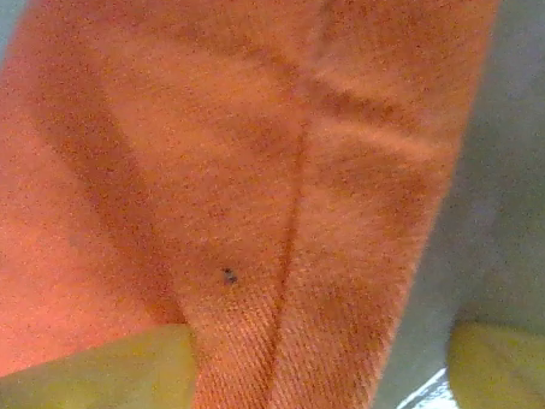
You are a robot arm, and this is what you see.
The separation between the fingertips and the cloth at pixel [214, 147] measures five centimetres.
